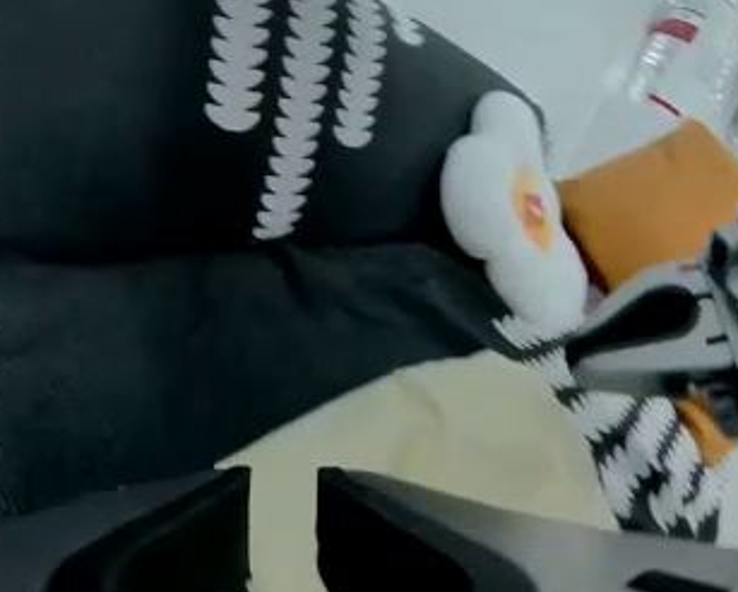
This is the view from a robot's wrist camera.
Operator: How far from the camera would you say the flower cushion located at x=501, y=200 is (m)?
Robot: 0.470
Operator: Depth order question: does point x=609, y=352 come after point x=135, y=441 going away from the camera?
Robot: yes
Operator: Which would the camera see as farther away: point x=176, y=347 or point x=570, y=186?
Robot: point x=570, y=186
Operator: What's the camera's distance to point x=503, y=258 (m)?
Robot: 0.474
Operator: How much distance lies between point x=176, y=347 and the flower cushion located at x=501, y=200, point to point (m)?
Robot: 0.423
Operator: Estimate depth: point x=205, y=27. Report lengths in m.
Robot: 0.223
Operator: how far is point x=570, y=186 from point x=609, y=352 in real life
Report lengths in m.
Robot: 0.534
